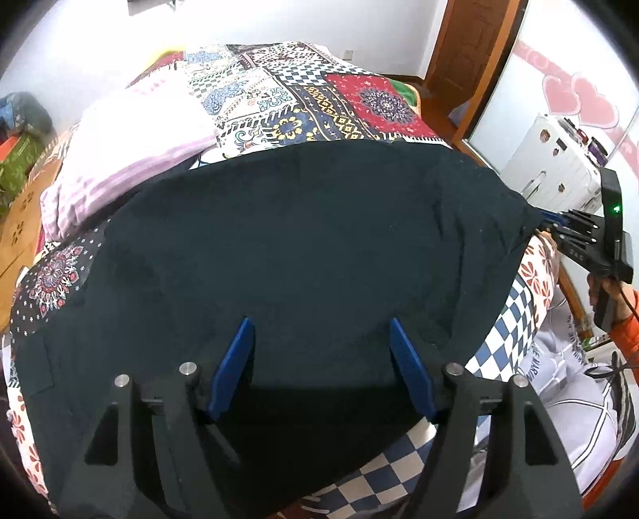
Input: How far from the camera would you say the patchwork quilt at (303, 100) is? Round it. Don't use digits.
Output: thirty-one centimetres
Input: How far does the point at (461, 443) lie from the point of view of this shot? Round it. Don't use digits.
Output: four centimetres
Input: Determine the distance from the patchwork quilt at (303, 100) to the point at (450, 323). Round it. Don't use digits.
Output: thirty-five centimetres
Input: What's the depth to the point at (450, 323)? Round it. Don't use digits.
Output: thirteen centimetres
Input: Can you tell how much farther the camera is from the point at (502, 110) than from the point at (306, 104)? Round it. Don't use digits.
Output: fifty-four centimetres
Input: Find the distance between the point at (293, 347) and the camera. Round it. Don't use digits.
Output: eleven centimetres
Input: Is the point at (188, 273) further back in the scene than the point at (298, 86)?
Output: no
